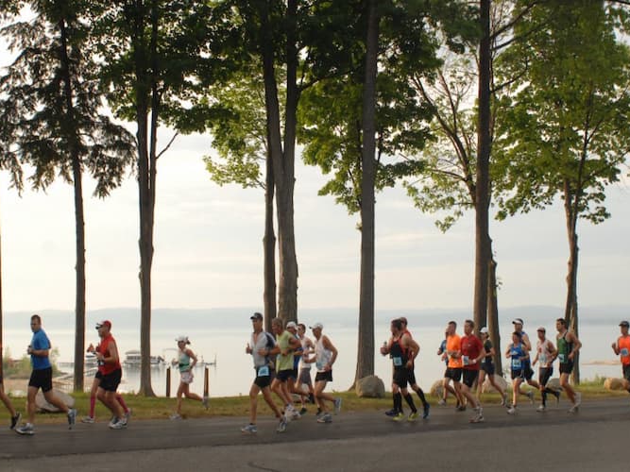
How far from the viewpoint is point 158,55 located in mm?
26032

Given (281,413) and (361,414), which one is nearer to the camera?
(281,413)

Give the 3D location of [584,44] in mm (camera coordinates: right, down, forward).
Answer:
(8751, -6221, 30007)

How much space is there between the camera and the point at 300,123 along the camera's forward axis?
32029mm

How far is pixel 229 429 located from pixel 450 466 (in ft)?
18.3

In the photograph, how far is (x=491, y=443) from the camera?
1448 centimetres

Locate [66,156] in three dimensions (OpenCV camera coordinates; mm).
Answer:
(-7706, -2476, 28197)

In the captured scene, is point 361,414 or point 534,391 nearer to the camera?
point 361,414

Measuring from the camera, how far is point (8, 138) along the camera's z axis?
27421 mm

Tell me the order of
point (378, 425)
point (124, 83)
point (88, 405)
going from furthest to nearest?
point (124, 83) > point (88, 405) > point (378, 425)

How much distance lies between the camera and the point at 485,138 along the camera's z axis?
2780 cm

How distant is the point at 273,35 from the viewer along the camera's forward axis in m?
26.4

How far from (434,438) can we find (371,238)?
458 inches

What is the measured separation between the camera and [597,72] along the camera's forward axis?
3090 cm

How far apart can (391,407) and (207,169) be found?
18199 mm

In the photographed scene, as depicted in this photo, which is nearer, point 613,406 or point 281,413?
point 281,413

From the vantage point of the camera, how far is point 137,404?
72.4 feet

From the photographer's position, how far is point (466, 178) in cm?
3633

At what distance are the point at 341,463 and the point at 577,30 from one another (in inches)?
868

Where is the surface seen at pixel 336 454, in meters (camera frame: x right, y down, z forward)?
(0.31, 3.11, 13.02)

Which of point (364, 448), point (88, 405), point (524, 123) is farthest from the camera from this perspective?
point (524, 123)

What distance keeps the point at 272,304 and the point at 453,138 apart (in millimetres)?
10139

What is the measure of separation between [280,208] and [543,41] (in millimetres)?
11133
